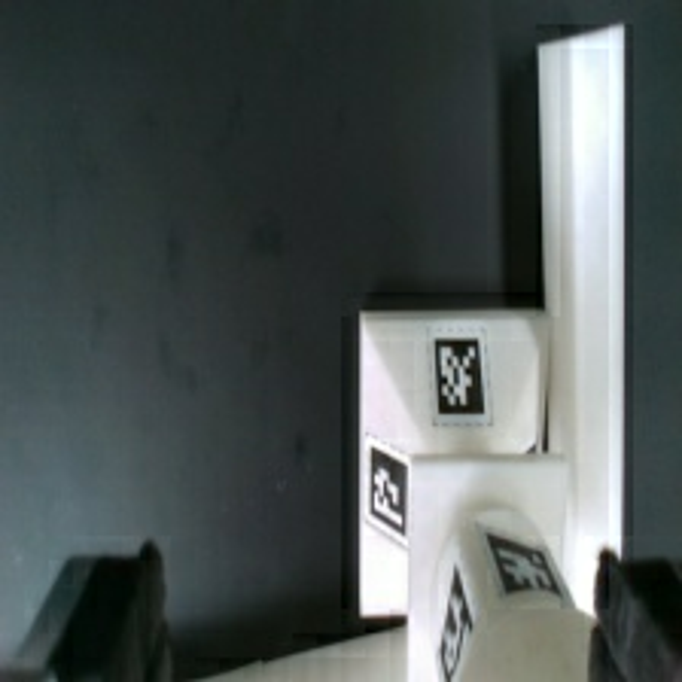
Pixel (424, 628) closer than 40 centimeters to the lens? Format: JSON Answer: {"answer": true}
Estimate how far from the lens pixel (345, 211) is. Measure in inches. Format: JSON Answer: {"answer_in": 8.6}
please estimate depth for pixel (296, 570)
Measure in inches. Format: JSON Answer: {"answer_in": 9.6}
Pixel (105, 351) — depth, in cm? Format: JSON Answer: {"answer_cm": 22.5}
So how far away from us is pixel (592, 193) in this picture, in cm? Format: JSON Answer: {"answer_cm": 18.8}
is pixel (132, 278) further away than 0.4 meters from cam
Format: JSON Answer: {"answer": false}
